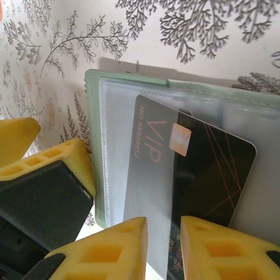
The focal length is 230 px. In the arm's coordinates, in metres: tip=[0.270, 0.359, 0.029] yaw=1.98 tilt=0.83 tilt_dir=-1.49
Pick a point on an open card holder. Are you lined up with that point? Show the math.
Open card holder: at (236, 93)
Going straight down, the gripper lands at: (179, 218)
Gap right in the image ≈ 0.024 m
Gap up in the image ≈ 0.054 m
Image right, in the arm's axes = (cos(yaw), sin(yaw)) = (cos(1.98), sin(1.98)) = (-0.398, 0.917)
Image up, in the arm's axes = (-sin(yaw), cos(yaw)) = (-0.917, -0.398)
Move = gap right × image right + gap up × image up = 0.024 × (-0.398, 0.917) + 0.054 × (-0.917, -0.398) = (-0.059, 0.001) m
New position = tip + move = (0.270, 0.359) + (-0.059, 0.001) = (0.211, 0.360) m
Distance to move = √((-0.059)² + 0.001²) = 0.059 m
Lined up (within 0.02 m)? 0.059 ≥ 0.02, so no
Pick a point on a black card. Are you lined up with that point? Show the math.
Black card: at (206, 169)
Going straight down, the gripper lands at: (179, 218)
Gap right in the image ≈ 0.014 m
Gap up in the image ≈ 0.025 m
Image right, in the arm's axes = (cos(yaw), sin(yaw)) = (cos(1.98), sin(1.98)) = (-0.398, 0.917)
Image up, in the arm's axes = (-sin(yaw), cos(yaw)) = (-0.917, -0.398)
Move = gap right × image right + gap up × image up = 0.014 × (-0.398, 0.917) + 0.025 × (-0.917, -0.398) = (-0.028, 0.003) m
New position = tip + move = (0.270, 0.359) + (-0.028, 0.003) = (0.242, 0.362) m
Distance to move = √((-0.028)² + 0.003²) = 0.028 m
Lined up (within 0.02 m)? 0.028 ≥ 0.02, so no
